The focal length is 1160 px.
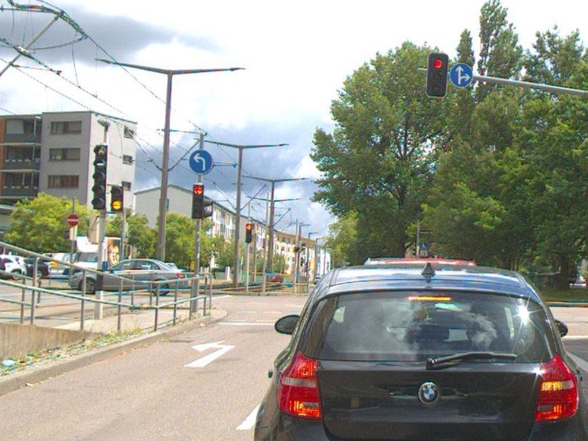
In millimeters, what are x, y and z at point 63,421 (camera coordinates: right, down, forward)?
(-2025, 1695, 10655)

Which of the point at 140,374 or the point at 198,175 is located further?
the point at 198,175

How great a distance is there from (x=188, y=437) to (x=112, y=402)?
2505 mm

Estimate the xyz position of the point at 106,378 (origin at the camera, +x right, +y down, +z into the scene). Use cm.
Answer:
(-220, 178, 1419)

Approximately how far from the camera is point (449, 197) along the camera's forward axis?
71722mm

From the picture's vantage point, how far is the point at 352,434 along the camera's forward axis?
210 inches

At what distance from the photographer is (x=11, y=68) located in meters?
29.7

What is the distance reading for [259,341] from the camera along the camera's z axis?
20.7 metres

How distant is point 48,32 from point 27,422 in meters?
20.6

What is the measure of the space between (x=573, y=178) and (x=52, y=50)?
31661 mm

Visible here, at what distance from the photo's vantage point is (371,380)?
5.40 m

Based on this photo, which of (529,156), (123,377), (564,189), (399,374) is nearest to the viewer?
(399,374)

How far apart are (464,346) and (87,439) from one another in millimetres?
5038

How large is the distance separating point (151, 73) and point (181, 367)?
3939 cm

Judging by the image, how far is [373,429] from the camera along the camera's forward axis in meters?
5.26

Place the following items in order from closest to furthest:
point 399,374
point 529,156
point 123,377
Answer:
point 399,374 → point 123,377 → point 529,156

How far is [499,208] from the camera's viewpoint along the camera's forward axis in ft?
207

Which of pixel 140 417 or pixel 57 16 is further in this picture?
pixel 57 16

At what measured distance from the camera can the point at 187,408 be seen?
11647 millimetres

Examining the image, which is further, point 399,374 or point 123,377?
point 123,377

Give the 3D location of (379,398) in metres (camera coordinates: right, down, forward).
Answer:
(0.39, 0.77, 5.32)

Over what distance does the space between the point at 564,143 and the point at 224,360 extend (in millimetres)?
45268

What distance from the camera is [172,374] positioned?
580 inches
